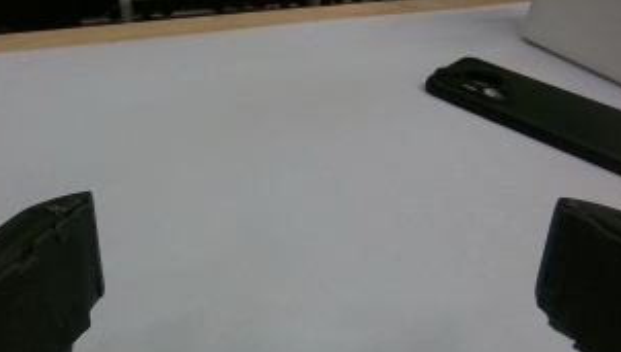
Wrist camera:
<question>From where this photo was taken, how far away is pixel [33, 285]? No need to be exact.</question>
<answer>Roughly 6 cm.</answer>
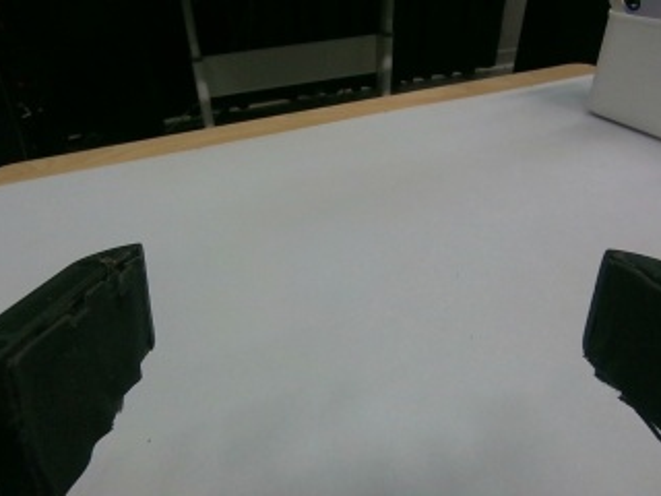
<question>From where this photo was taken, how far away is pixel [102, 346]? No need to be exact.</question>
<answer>Roughly 7 cm.</answer>
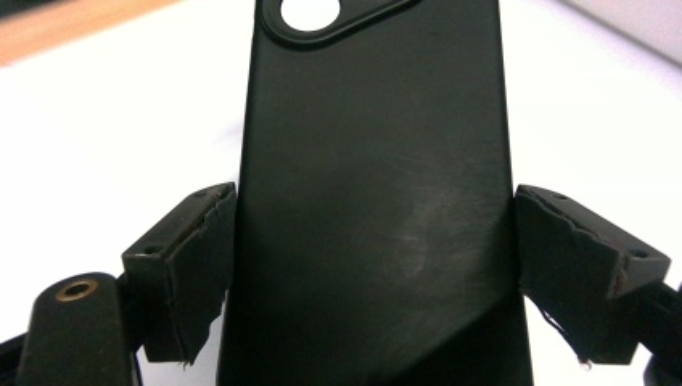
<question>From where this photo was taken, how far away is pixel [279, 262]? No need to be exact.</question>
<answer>Roughly 8 cm.</answer>
